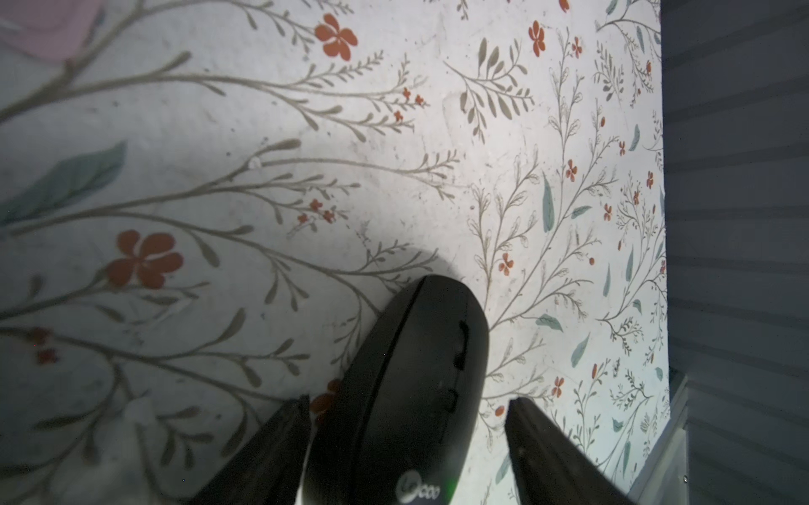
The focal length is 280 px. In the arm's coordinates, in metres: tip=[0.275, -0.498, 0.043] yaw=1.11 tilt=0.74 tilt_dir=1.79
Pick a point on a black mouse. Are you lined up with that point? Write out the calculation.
Black mouse: pixel (394, 434)
Going straight down, the gripper lands at: (403, 412)
Offset right in the image ≈ -0.008 m
Offset up in the image ≈ 0.000 m
Image right, in the arm's axes = (cos(yaw), sin(yaw)) = (cos(1.11), sin(1.11)) = (0.445, 0.896)
Image up, in the arm's axes = (-sin(yaw), cos(yaw)) = (-0.896, 0.445)
Move = offset right * image right + offset up * image up = -0.008 * (0.445, 0.896) + 0.000 * (-0.896, 0.445) = (-0.004, -0.007) m
New position = tip + move = (0.275, -0.498) + (-0.004, -0.007) = (0.271, -0.505) m
Length of the move = sqrt((-0.004)^2 + (-0.007)^2) = 0.008 m
Lined up (within 0.02 m)? 0.008 < 0.02, so yes
